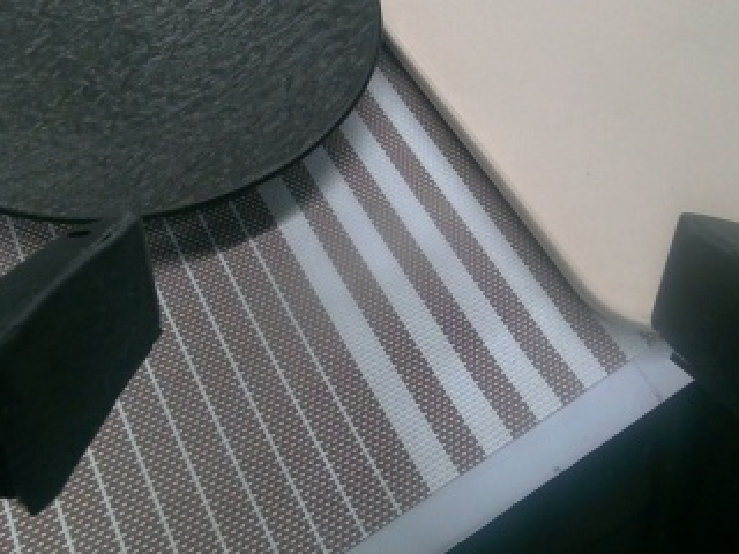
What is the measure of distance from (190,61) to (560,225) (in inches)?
6.72

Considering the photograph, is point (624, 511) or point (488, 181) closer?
point (624, 511)

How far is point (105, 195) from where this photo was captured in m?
0.18

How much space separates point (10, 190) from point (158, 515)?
0.12 metres

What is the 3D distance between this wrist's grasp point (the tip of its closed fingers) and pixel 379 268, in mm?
85

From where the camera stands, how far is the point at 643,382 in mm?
182

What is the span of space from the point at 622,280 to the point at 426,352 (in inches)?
3.39

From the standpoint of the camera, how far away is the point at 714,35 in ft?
0.84

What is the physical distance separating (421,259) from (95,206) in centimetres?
11.8

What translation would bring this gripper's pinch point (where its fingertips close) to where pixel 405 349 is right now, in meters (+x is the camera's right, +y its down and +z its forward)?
(0.007, 0.031, 0.073)

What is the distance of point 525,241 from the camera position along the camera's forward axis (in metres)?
0.20

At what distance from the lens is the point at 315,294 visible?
0.19 metres

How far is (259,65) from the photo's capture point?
0.21 m

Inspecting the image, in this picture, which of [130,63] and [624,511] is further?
[130,63]

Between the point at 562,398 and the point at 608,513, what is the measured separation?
1.54 inches

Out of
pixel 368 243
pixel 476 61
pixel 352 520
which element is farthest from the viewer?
pixel 476 61

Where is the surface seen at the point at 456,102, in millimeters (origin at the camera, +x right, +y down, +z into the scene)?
(39, -79, 227)

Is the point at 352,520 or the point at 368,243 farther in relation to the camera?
the point at 368,243

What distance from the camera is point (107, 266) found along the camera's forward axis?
0.07 m

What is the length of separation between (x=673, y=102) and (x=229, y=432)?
0.24m

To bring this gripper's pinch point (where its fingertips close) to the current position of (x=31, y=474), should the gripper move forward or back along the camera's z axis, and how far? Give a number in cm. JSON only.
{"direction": "back", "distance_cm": 4.6}

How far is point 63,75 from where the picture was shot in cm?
20.5

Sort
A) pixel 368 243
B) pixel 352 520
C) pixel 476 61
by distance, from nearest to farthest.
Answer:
pixel 352 520
pixel 368 243
pixel 476 61

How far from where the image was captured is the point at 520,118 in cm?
22.6

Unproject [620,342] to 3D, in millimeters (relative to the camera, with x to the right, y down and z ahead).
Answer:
(95, 25, 187)

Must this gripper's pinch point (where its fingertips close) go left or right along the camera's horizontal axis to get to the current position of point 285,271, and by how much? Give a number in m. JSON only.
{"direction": "left", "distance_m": 0.037}

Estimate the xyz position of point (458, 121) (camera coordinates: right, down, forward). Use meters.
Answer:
(0.038, -0.067, 0.214)
